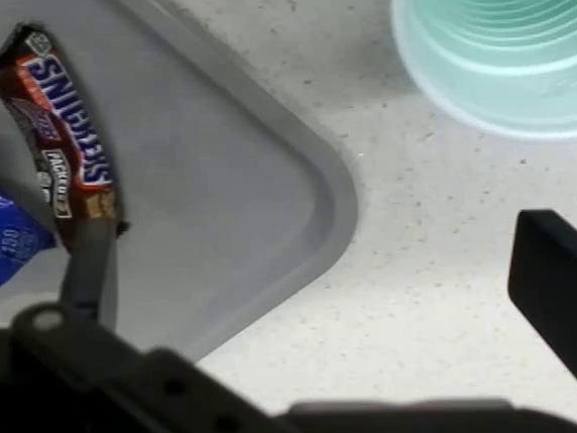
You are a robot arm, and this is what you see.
[request] Say whether pixel (402, 153) sits closer to the lens than pixel (184, 397) does. Return a boolean.
[reply] False
[request] how much behind pixel (377, 106) is pixel (276, 338)
In cm, please.
[reply] ~9.5 cm
[request] In three-dimensional space, how far apart are pixel (109, 34) and pixel (377, 106)? In cm, please.
[reply] ~13.0 cm
[request] pixel (7, 345) further from lens than pixel (109, 34)
Return a boolean.
[reply] False
[request] Tell me how far into the scene pixel (67, 161) sits, measured from the camera. In cm, please.
[reply] ~34.7 cm
[request] What distance separates pixel (7, 345) from pixel (402, 153)? In cm, please.
[reply] ~28.1 cm
